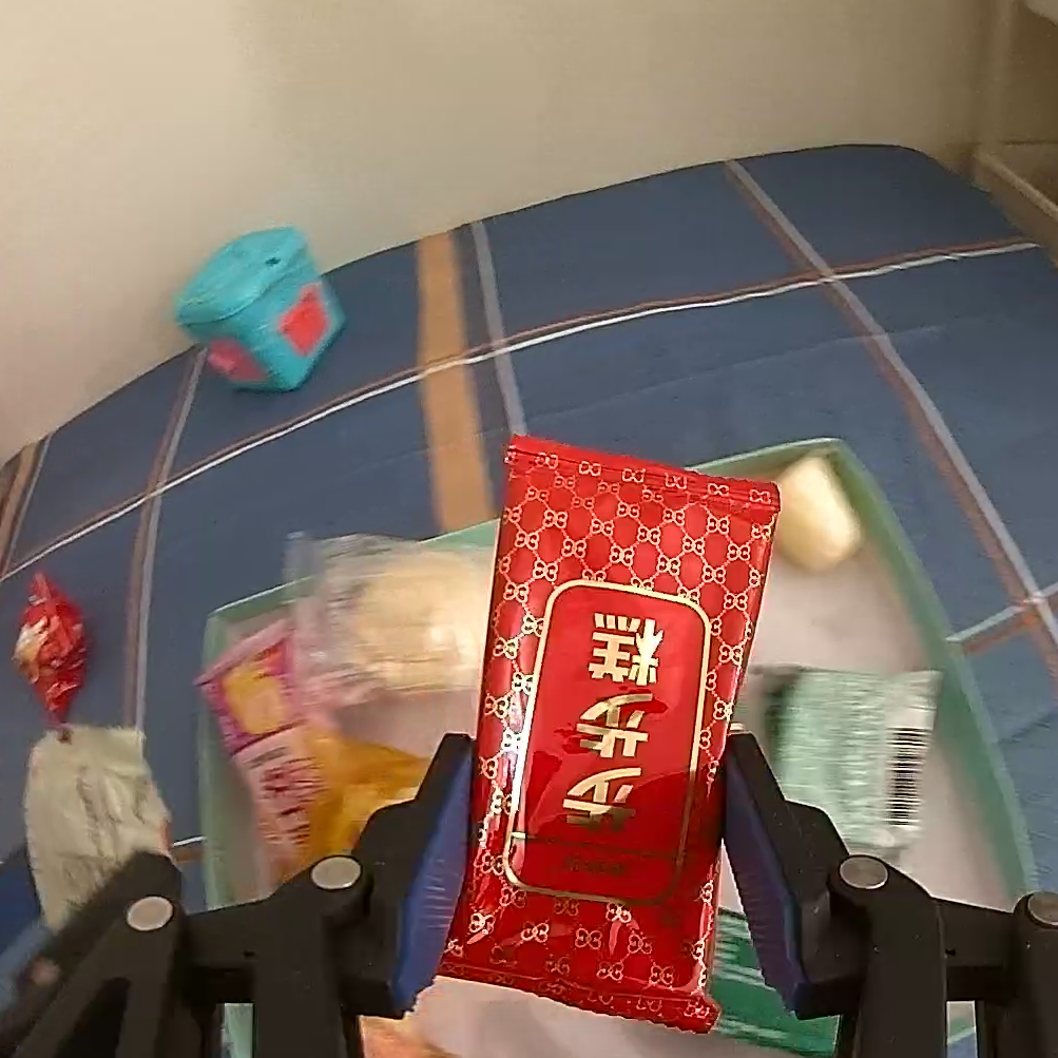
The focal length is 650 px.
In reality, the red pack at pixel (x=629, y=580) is 4.6cm wide.
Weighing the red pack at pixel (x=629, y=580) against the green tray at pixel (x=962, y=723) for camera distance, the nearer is the red pack.
